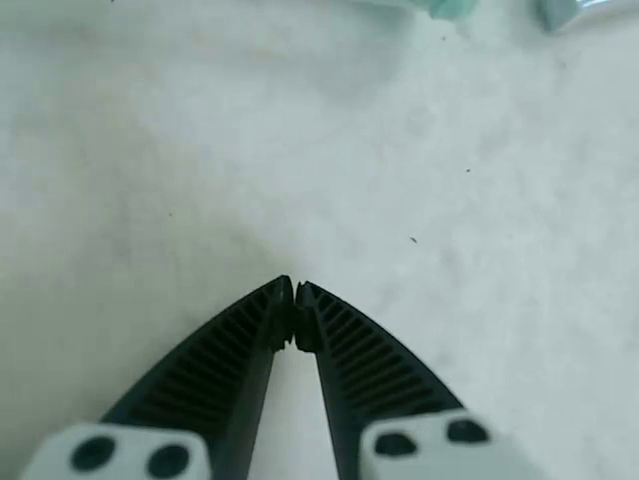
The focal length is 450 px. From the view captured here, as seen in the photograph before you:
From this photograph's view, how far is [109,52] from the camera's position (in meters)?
0.148

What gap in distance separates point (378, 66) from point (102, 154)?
95mm

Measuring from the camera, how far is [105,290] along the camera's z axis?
0.143 meters

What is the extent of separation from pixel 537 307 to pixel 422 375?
0.068 metres

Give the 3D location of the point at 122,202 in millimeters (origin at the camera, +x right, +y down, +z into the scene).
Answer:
(-66, -12, 145)

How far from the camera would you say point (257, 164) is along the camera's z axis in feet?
0.481

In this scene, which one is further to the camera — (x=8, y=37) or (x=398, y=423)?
(x=8, y=37)

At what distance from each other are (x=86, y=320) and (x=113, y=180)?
4.5cm

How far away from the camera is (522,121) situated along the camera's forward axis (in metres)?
0.147

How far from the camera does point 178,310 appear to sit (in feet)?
0.469

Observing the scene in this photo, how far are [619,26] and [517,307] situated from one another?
0.328 feet

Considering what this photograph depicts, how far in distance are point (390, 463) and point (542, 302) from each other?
9.4 centimetres

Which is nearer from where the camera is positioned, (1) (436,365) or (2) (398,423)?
(2) (398,423)

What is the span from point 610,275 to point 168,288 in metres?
0.141

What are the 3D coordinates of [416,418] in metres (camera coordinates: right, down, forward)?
(0.016, 0.031, 0.080)

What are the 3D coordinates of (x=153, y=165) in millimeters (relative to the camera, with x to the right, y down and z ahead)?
(-57, -24, 146)

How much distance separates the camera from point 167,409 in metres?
0.086

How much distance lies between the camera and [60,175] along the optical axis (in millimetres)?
146

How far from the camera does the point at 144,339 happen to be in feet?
0.466

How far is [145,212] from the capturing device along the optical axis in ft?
0.475
